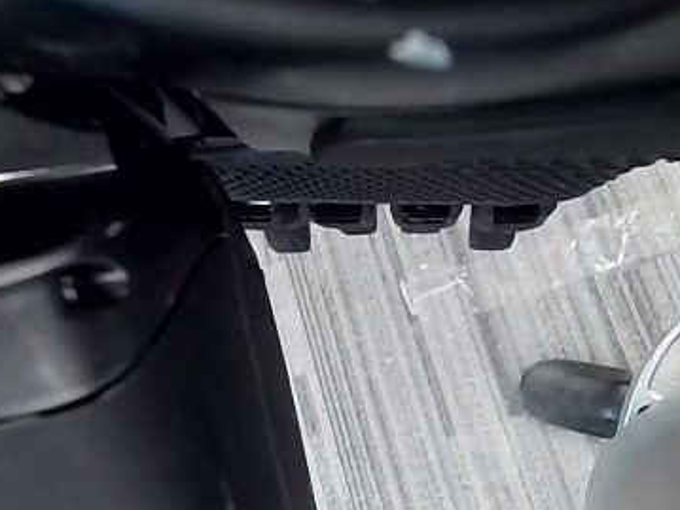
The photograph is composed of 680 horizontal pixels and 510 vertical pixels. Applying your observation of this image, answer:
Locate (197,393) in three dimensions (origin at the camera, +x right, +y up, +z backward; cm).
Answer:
(-1.3, -1.2, -4.9)

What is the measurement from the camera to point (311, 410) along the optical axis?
0.607 m

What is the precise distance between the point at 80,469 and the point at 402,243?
0.595 meters

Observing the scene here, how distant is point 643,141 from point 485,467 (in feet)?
1.794

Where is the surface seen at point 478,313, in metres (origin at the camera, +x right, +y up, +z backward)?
(0.144, -0.062, -0.591)

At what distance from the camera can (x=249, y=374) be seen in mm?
60

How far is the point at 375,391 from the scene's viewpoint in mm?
596

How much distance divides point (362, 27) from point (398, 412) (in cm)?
56.8

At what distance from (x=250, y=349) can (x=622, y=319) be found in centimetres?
57.3

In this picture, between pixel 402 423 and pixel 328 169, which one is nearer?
pixel 328 169

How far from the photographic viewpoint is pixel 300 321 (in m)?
0.638

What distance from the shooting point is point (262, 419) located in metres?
0.062

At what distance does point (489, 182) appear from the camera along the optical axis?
81 mm

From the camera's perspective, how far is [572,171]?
3.00 inches

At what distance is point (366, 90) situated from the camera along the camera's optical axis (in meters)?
0.055

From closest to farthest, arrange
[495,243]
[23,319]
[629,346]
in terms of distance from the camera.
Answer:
[23,319] < [495,243] < [629,346]

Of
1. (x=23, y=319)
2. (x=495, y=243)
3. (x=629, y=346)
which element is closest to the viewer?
(x=23, y=319)

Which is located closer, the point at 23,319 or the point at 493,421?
the point at 23,319

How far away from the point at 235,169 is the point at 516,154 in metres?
0.033

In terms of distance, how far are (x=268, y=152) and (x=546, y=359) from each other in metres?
0.552

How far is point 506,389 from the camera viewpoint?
0.564 metres

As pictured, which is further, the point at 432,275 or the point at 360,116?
the point at 432,275

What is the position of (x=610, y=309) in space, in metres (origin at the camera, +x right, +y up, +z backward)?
(0.265, -0.055, -0.561)
